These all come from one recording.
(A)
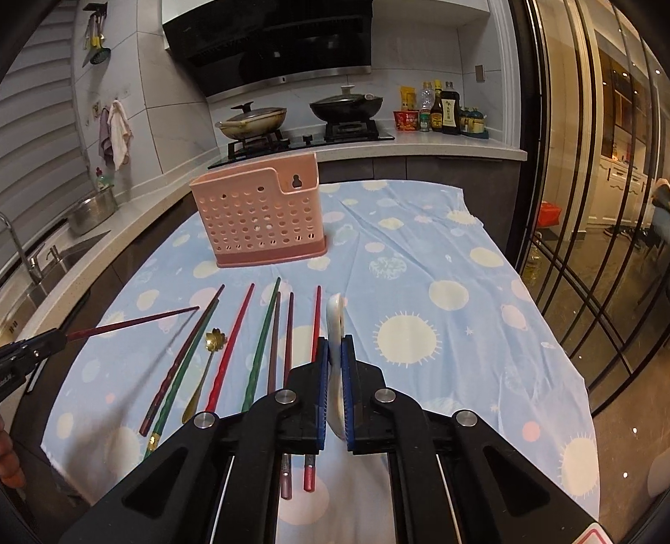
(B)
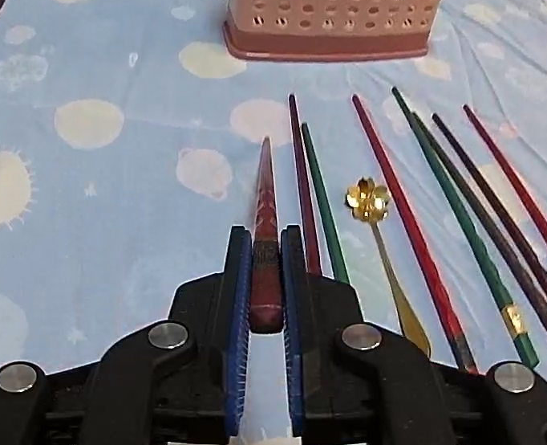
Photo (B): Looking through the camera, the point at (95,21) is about 0.389 m away.
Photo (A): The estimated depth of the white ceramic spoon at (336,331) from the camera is 0.110 m.
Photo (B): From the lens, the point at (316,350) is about 0.077 m away.
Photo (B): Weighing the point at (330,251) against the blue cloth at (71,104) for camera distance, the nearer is the point at (330,251).
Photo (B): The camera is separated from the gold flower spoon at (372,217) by 0.291 m.
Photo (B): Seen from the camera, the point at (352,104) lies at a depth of 0.357 m.
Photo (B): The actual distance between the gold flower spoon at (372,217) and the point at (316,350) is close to 0.222 m.
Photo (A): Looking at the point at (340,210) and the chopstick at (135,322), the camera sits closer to the chopstick at (135,322).
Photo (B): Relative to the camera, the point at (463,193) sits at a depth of 0.312 m.
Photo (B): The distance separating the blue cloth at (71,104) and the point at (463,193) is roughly 0.277 m.
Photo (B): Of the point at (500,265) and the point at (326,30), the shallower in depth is the point at (500,265).
